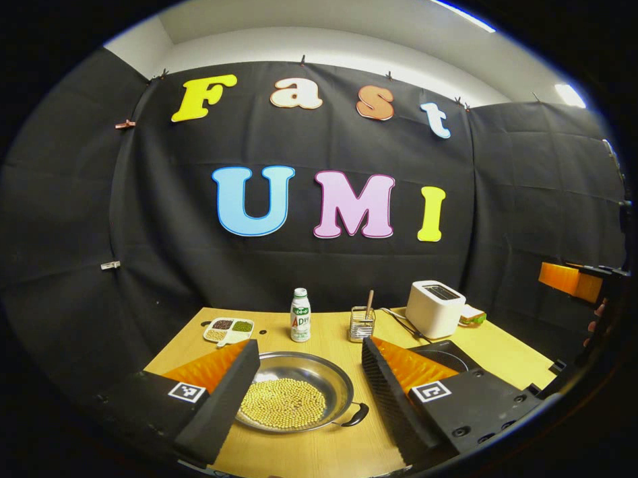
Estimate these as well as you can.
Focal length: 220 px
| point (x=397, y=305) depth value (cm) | 98.3 |
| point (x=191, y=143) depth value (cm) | 77.5 |
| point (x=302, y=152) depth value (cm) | 86.5 |
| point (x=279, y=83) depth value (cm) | 81.8 |
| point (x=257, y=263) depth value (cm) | 87.9 |
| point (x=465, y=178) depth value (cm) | 99.6 |
